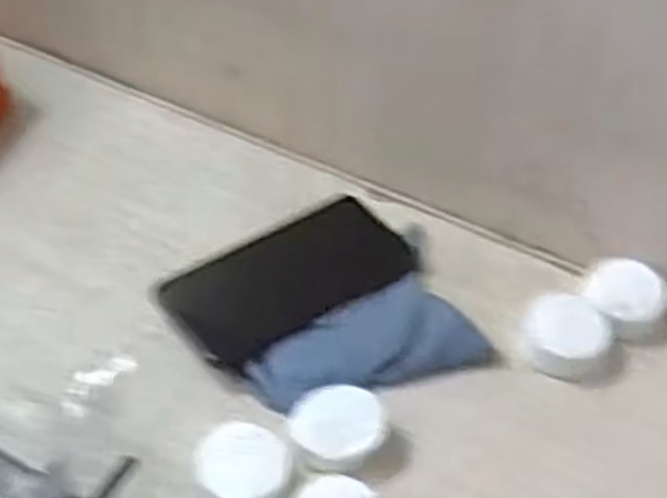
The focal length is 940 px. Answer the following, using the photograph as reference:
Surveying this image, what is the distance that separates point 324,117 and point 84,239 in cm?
18.5

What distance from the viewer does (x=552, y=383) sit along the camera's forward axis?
0.56 m

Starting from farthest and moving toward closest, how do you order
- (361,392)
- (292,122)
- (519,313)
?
1. (292,122)
2. (519,313)
3. (361,392)

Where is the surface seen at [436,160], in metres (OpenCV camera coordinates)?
(0.067, -0.058, 0.626)

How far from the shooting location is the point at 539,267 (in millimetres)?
621

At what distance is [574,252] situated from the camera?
616mm

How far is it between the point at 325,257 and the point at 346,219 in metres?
0.04

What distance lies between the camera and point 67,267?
614 mm

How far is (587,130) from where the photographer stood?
1.868 ft

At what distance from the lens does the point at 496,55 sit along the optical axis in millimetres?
564

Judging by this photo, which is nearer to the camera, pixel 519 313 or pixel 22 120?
pixel 519 313

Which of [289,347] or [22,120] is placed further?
[22,120]

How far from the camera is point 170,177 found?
67.0 centimetres

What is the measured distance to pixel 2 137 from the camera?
0.68 metres

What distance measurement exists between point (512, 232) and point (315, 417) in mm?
199

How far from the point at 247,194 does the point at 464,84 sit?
172 mm

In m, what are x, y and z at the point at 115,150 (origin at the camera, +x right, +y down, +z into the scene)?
(-0.159, -0.071, 0.678)

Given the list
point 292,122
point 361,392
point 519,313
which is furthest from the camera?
point 292,122

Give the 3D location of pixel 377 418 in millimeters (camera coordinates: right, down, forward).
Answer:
(24, 95, 522)

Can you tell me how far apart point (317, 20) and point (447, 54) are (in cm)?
9.3

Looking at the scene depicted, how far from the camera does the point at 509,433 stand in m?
0.55

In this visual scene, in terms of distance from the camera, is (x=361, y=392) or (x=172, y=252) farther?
(x=172, y=252)

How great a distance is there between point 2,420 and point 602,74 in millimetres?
395
